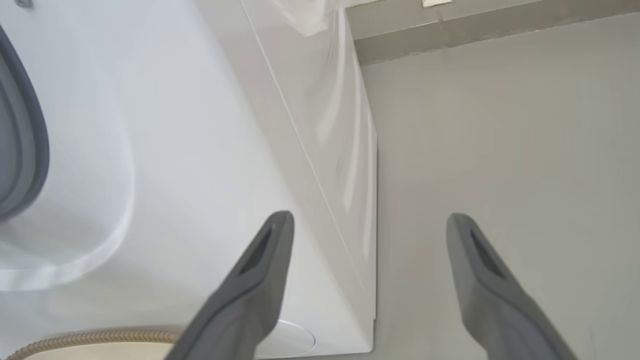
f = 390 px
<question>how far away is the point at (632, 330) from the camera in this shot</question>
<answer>Roughly 37.5 centimeters</answer>
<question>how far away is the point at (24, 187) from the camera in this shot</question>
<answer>Roughly 32.0 centimeters</answer>
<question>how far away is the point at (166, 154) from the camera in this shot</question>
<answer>Roughly 25.5 centimeters</answer>
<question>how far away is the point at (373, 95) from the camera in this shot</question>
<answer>Roughly 86.2 centimeters</answer>
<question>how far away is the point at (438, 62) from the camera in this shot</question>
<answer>Roughly 88.8 centimeters</answer>
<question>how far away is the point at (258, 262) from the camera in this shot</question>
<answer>Roughly 8.6 centimeters</answer>
